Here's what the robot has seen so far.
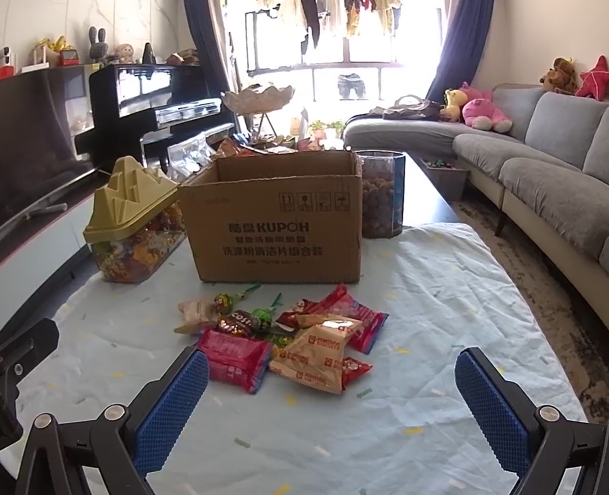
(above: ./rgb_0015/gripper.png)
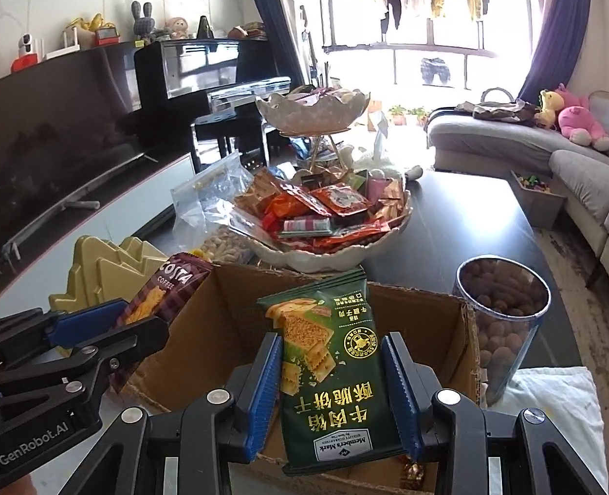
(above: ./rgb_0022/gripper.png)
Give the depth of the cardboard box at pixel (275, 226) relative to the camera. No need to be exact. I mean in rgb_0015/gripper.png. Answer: Approximately 14 in
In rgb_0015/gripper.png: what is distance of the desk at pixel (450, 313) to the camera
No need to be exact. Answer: Approximately 13 in
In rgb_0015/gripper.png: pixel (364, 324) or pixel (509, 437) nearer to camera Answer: Pixel (509, 437)
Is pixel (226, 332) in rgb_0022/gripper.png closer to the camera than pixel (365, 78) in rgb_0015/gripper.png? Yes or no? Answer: Yes
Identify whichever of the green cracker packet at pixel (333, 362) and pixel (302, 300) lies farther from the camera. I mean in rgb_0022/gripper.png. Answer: Pixel (302, 300)
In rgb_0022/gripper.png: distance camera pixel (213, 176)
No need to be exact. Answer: Approximately 20 in
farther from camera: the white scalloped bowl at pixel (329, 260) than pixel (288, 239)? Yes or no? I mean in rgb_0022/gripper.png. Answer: No
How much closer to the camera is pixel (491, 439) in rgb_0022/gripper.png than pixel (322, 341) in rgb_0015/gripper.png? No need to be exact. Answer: 8 in
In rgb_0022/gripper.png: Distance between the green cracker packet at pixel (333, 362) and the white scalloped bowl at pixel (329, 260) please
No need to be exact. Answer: Approximately 10 in
